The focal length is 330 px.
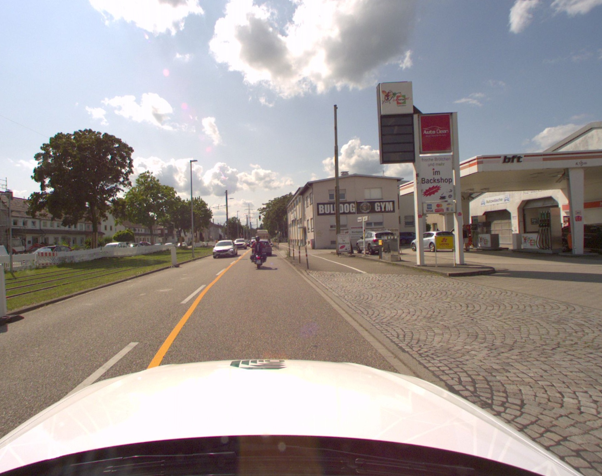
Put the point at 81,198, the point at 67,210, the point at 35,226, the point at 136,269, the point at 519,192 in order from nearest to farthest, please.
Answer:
1. the point at 136,269
2. the point at 81,198
3. the point at 67,210
4. the point at 519,192
5. the point at 35,226

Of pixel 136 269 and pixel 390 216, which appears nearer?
pixel 136 269

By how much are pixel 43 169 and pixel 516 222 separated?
41.4 m

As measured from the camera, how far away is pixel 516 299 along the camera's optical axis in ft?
24.7

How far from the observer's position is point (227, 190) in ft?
186

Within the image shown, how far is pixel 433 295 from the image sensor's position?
807cm

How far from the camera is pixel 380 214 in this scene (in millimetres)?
38851

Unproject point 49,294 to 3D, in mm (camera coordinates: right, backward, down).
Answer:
(-7633, -9050, 1693)

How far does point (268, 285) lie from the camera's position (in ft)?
33.6

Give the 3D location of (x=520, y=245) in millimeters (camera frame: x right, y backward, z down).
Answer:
(12658, -21792, 435)

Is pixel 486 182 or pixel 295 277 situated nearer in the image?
pixel 295 277

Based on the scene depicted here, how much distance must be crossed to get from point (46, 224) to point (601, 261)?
196 ft

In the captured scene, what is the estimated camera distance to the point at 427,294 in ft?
27.1

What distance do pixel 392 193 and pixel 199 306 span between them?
34.6 m

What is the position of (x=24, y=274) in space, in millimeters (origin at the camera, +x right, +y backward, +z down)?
(-15310, -16282, 1988)

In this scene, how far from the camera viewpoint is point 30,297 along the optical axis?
8.71 meters

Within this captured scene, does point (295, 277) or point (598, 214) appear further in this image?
point (598, 214)

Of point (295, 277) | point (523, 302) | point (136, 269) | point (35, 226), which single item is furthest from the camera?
point (35, 226)

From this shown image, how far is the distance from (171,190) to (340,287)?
44.1 m

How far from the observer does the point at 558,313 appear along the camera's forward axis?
20.4 feet

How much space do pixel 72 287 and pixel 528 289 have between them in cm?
1311

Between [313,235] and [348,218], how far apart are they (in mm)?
4414

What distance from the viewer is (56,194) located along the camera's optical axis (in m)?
23.5
